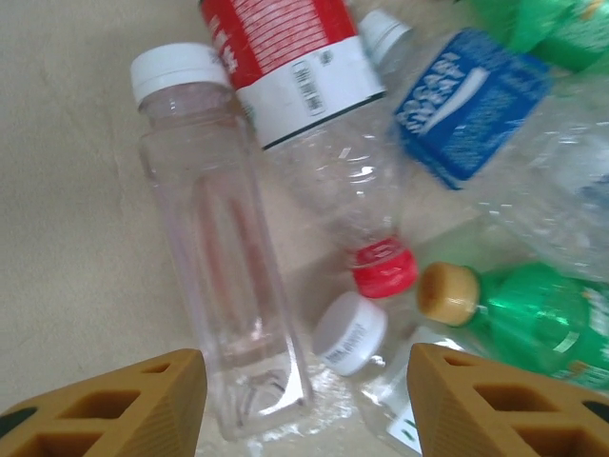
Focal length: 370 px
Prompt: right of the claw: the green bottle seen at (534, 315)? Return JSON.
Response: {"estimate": true}

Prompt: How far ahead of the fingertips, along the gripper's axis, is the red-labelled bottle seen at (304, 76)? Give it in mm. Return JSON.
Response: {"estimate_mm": 83}

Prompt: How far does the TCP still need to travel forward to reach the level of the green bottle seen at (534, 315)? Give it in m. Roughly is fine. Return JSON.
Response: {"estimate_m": 0.07}

